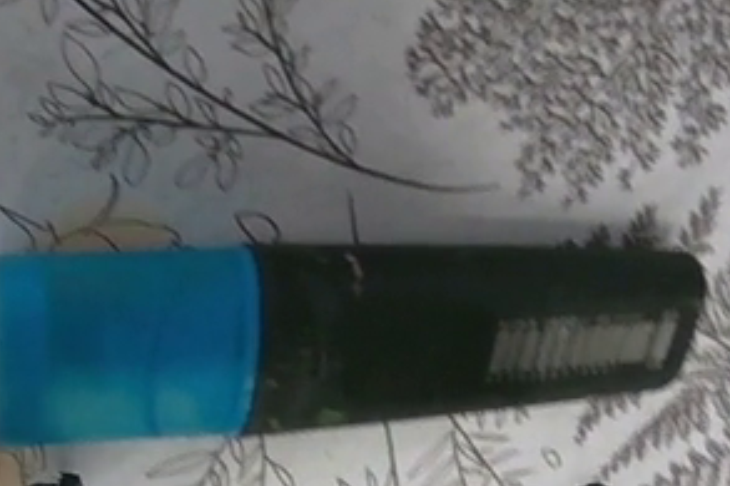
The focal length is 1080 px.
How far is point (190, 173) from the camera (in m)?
0.14
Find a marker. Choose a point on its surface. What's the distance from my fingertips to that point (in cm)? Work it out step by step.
Where the fingertips would meet: at (318, 478), depth ≈ 14.9 cm
Marker: at (272, 337), depth ≈ 13.5 cm
Ahead = object depth - fingertip depth = 13.5 - 14.9 = -1.4 cm
Right of the fingertips ≈ -0.6 cm
Down from the fingertips ≈ -1.9 cm
Distance = sqrt(ahead^2 + right^2 + down^2) = sqrt((-1.4)^2 + (-0.6)^2 + (-1.9)^2) = 2.4 cm
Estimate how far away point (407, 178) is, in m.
0.15
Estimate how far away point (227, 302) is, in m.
0.13
